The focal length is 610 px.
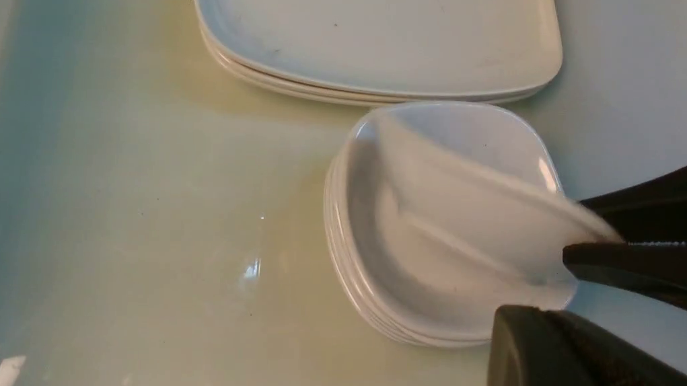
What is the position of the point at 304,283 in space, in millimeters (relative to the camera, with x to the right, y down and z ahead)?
(-22, 51, 340)

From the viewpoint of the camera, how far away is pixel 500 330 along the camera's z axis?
0.352ft

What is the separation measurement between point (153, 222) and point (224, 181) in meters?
0.046

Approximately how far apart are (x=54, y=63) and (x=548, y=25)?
308 millimetres

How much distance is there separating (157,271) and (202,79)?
12.0cm

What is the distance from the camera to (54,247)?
0.312 m

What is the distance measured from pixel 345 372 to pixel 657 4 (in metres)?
0.347

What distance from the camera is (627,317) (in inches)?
15.55

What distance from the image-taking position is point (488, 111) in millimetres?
331

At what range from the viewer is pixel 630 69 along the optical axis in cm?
42.9

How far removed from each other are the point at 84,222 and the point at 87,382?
8.3 centimetres

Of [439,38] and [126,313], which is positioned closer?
[126,313]

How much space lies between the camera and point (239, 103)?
0.365 m

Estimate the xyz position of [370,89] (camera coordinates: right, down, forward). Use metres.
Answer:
(0.016, -0.061, 0.357)

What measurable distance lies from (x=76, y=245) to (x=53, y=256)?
1.2 centimetres

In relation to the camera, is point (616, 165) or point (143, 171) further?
point (616, 165)

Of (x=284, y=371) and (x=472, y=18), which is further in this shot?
(x=472, y=18)

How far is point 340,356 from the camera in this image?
13.12 inches

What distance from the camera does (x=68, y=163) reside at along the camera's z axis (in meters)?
0.328

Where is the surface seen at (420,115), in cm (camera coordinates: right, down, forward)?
(4.0, -4.1, 32.2)

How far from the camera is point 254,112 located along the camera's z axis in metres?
0.366
